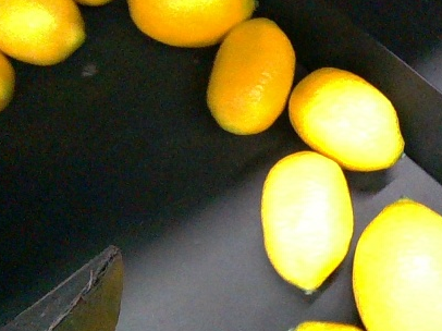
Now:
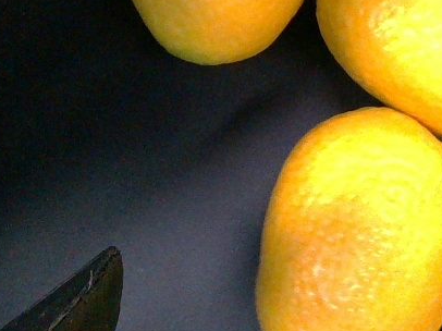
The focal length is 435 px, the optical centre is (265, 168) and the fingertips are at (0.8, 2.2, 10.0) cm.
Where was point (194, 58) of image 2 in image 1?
[234, 131]
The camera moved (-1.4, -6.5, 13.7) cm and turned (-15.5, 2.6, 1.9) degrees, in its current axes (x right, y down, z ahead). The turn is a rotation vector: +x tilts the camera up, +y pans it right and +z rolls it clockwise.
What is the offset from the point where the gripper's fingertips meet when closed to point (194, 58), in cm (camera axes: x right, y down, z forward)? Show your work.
In image 1: (234, 131)
Lens distortion: small
With the camera's turn undone = (234, 131) rotated by (15.5, -2.6, -1.9) degrees = (208, 8)
Disparity in y = 8 − 58 = -50 px
Pixels from centre = 8 − 168 = -160 px
Depth = (focal length × move down − pixels from centre × move ahead) / disparity = (435 × (-6.5) − (-160) × 13.7) / (-50) = (-2827.5 − (-2192)) / (-50) = -635.5 / (-50) = 12.7 cm
Right of the camera = (x − centre x) × depth / focal length = (194 − 265) × 12.7 / 435 = -2.1 cm
Down from the camera = (y − centre y) × depth / focal length = (58 − 168) × 12.7 / 435 = -3.2 cm
Offset = (right, down, depth) − fingertips = (-2.1, -3.2, 12.7) − (0.8, 2.2, 10.0) = (-2.9, -5.4, 2.7) cm
If I closed now, would that point be between the fingertips? no
